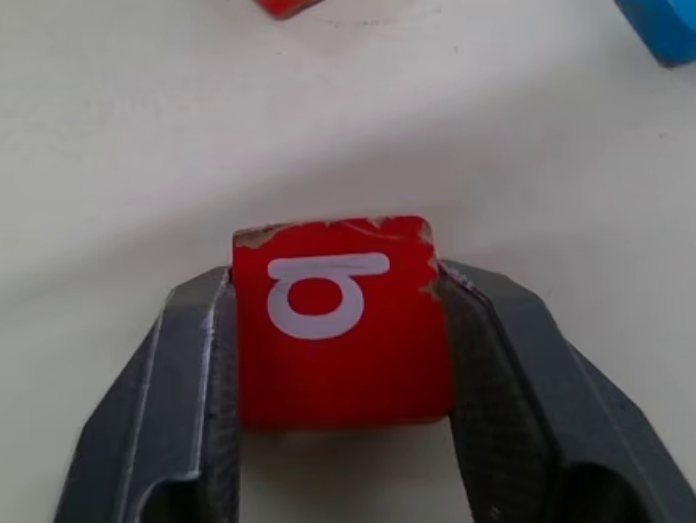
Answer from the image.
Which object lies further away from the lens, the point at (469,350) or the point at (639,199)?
point at (639,199)
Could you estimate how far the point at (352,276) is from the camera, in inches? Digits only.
3.8
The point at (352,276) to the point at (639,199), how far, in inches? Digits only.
2.1
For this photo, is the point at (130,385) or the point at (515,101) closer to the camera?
point at (130,385)
